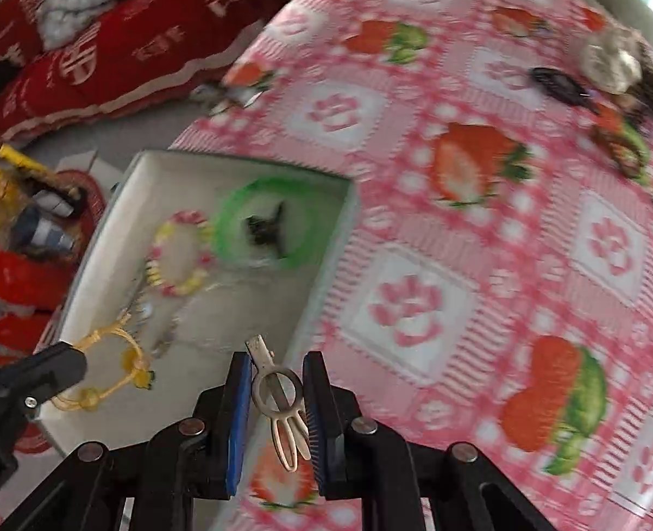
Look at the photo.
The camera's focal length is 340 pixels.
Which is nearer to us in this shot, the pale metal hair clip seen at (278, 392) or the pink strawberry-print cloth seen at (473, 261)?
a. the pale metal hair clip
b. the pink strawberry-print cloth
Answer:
a
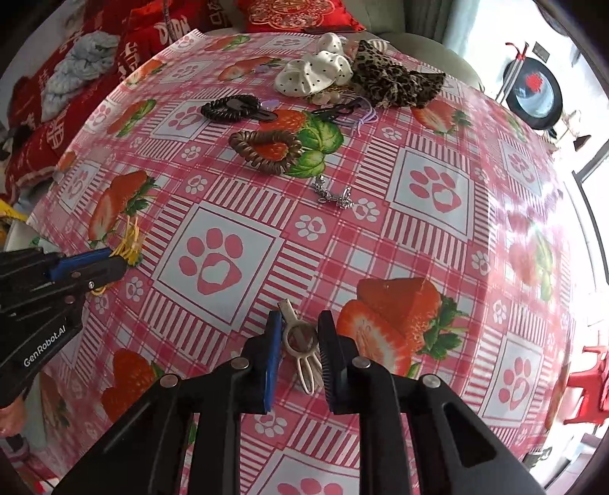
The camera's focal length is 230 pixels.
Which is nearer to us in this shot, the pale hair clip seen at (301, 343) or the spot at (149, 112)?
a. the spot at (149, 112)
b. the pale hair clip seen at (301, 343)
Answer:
b
